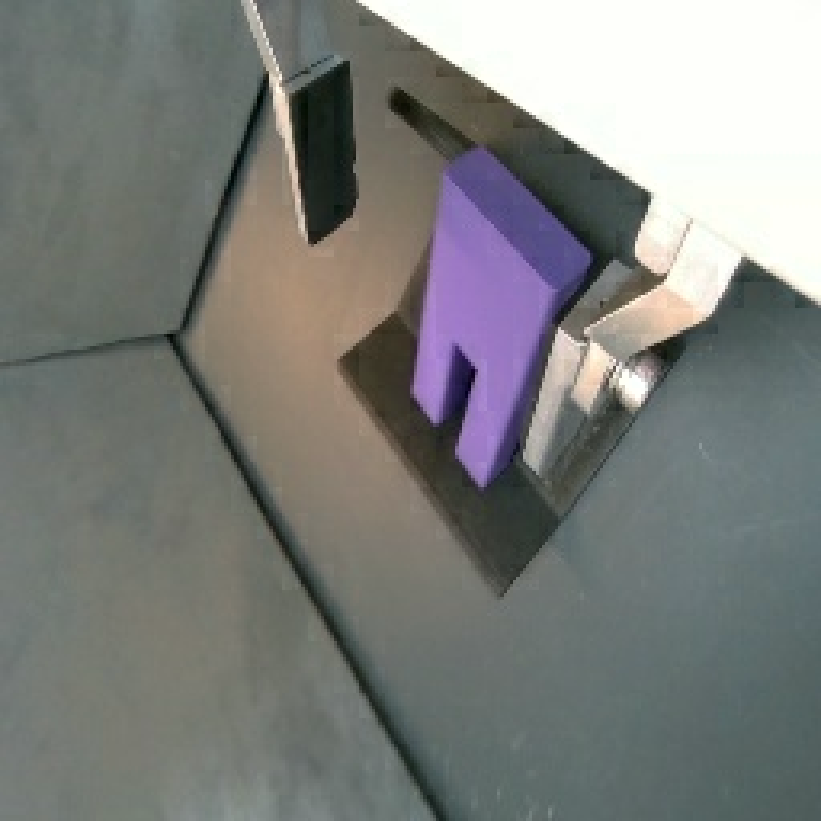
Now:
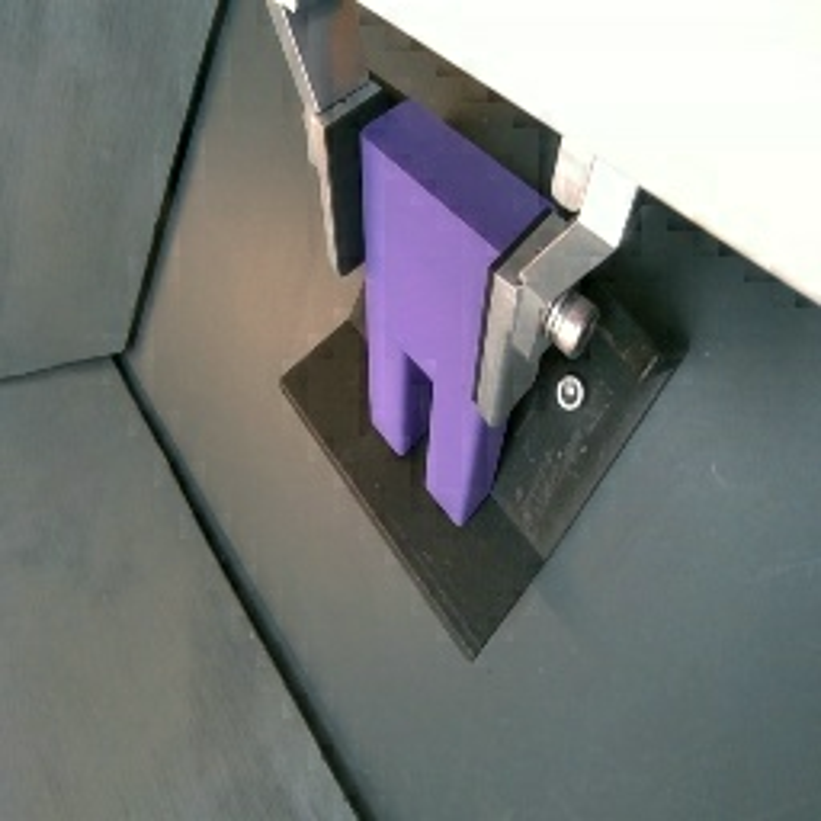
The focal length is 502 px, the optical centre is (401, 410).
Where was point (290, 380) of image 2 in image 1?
[344, 361]
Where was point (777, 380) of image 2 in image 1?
[753, 377]
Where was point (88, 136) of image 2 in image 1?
[159, 138]
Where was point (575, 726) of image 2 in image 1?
[582, 658]
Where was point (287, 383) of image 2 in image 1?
[342, 364]
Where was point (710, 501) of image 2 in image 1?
[697, 473]
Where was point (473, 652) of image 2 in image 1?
[501, 591]
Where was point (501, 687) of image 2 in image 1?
[520, 627]
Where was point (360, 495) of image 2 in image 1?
[408, 460]
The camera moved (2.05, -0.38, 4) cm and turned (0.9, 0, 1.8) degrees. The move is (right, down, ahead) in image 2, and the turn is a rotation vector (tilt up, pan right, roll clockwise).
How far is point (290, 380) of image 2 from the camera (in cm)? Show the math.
Same point in image 1: (344, 361)
Lens distortion: small, but non-square pixels can throw off triangulation
Depth by eye ≈ 22.2 cm
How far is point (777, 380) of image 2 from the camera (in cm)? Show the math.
Same point in image 1: (753, 377)
Lens distortion: small
Corrected for the turn = (753, 377) rotated by (-0.9, 0, -1.8) degrees = (752, 374)
Parallax in x = 752 − 777 = -25 px
Pixels from centre = 752 − 401 = 351 px
Depth = (focal length × move right − pixels from centre × move ahead) ÷ parallax = (502 × 2.05 − 351 × 4) ÷ (-25) = (1029.1 − 1404) ÷ (-25) = -374.9 ÷ (-25) = 15.0 cm
